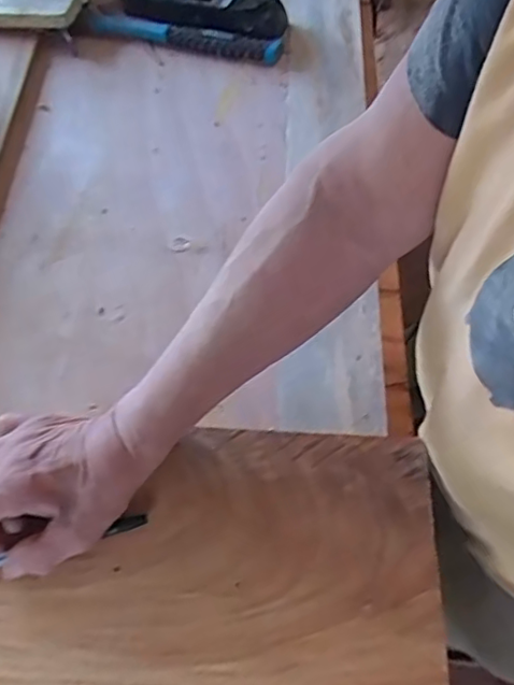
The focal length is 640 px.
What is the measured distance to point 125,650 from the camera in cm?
45.4

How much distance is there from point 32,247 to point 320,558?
38.8 cm

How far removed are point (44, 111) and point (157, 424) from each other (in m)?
0.43

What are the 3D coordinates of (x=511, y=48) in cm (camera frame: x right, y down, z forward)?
(10.5, -12.1, 25.8)

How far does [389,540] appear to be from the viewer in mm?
493

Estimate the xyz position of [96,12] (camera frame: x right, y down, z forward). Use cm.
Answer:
(-19.9, -40.8, 76.6)

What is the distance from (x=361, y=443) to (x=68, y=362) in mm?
261

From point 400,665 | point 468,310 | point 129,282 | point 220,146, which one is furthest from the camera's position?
point 220,146

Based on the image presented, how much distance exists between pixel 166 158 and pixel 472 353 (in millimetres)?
441

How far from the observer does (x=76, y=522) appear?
1.461 ft

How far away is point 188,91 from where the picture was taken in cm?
73.2

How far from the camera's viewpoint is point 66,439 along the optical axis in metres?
0.47

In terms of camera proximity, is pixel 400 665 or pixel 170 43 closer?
pixel 400 665

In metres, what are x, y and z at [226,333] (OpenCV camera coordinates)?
(-0.021, -0.006, 0.433)

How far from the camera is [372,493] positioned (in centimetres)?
51.1

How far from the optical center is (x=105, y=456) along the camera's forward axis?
0.45 meters

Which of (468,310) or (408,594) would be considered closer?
(468,310)

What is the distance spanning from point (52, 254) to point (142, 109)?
0.710ft

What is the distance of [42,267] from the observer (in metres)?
0.61

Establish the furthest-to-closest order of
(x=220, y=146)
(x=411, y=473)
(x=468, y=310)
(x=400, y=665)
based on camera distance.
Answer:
(x=220, y=146) > (x=411, y=473) > (x=400, y=665) > (x=468, y=310)

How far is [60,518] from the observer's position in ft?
1.47

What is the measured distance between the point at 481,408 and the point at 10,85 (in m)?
0.62

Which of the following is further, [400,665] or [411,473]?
[411,473]
